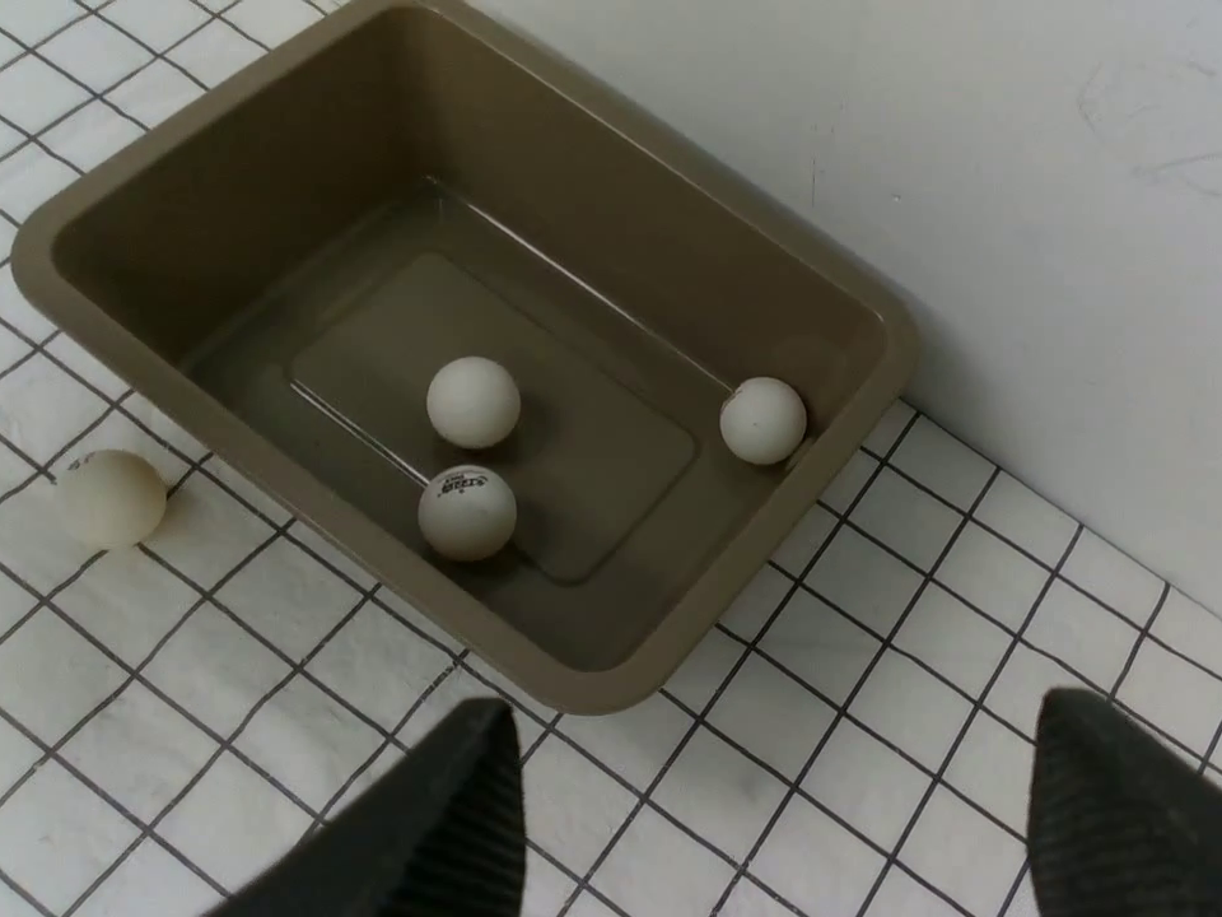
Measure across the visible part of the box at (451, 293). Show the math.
True size ~ 30.7 cm
Opposite edges: (199, 101), (780, 544)
Size in pixels = sqrt((780 - 199)**2 + (544 - 101)**2) = 731 px
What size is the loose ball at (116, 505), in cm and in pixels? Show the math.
True size ~ 4.1 cm
Opposite edges: (85, 454), (139, 544)
Size in pixels = sqrt((139 - 85)**2 + (544 - 454)**2) = 105 px
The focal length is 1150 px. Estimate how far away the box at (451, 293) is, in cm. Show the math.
Depth = focal length * true size / size in pixels = 1150 * 30.7 / 731 = 48.3 cm
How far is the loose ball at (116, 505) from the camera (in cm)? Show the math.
Depth = focal length * true size / size in pixels = 1150 * 4.1 / 105 = 44.9 cm
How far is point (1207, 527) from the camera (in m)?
0.520
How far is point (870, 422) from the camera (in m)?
0.465
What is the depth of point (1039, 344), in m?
0.505
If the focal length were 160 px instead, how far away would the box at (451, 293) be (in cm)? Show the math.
Depth = focal length * true size / size in pixels = 160 * 30.7 / 731 = 6.7 cm
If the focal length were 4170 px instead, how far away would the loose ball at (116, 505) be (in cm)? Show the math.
Depth = focal length * true size / size in pixels = 4170 * 4.1 / 105 = 162.8 cm
